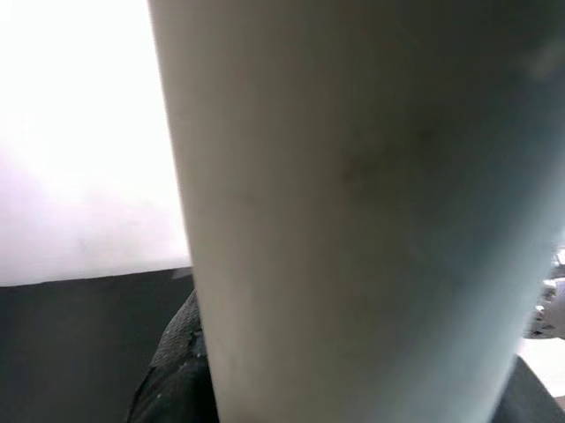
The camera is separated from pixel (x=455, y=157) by 3.9 cm.
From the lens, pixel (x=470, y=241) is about 4.3 cm away.
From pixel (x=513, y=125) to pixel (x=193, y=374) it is 6.2 cm.
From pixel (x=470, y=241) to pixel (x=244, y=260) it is 2.9 cm.
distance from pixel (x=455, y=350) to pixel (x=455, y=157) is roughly 2.8 cm
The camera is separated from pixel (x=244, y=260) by 5.0 cm.
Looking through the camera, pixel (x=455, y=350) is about 5.0 cm away.
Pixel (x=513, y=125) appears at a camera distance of 3.9 cm.
